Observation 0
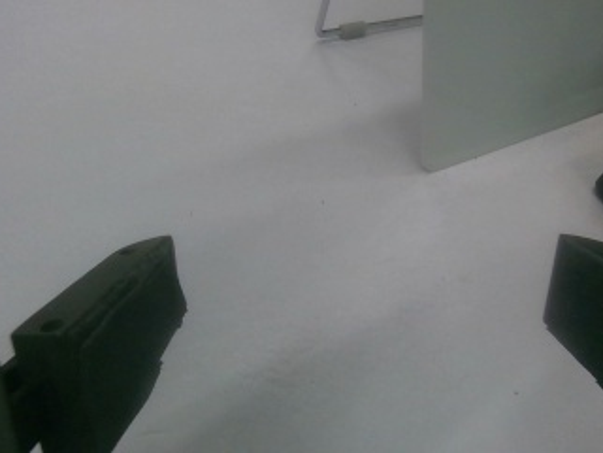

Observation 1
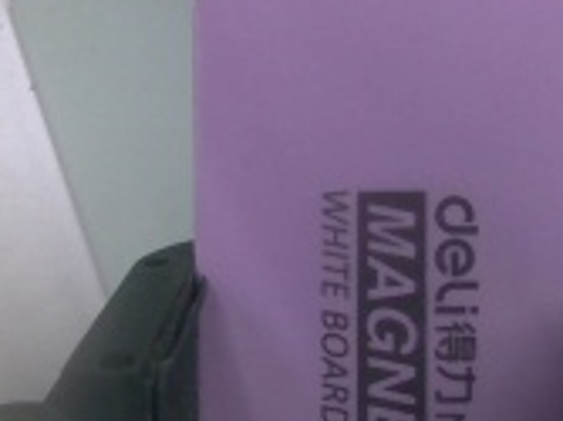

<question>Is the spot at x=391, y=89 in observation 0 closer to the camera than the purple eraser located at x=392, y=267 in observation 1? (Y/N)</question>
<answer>N</answer>
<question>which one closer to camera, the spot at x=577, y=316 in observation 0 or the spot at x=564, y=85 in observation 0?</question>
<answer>the spot at x=577, y=316 in observation 0</answer>
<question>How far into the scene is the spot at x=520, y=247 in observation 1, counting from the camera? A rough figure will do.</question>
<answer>approx. 76 millimeters</answer>
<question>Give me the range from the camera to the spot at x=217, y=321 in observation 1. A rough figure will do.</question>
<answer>approx. 81 millimeters</answer>
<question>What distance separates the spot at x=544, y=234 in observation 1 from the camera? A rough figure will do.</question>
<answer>approx. 76 millimeters</answer>
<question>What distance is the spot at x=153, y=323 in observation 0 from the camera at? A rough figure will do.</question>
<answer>approx. 82 millimeters</answer>
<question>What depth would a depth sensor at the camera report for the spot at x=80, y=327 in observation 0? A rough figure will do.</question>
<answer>approx. 63 millimeters</answer>
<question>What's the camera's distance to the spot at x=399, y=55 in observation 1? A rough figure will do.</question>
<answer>approx. 82 millimeters</answer>
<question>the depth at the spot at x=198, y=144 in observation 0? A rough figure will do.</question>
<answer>approx. 212 millimeters</answer>
